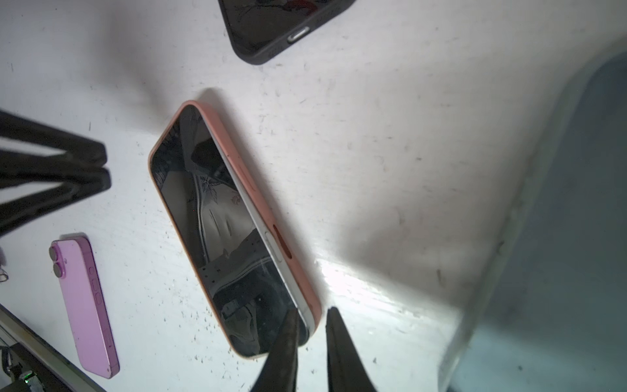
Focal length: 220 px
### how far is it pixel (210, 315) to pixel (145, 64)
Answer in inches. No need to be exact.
7 in

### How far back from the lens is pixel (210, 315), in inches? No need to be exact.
7 in

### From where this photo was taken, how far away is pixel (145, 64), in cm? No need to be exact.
16 cm

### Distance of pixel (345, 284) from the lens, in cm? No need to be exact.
12 cm

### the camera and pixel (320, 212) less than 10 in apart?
yes

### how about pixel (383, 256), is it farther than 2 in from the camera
yes

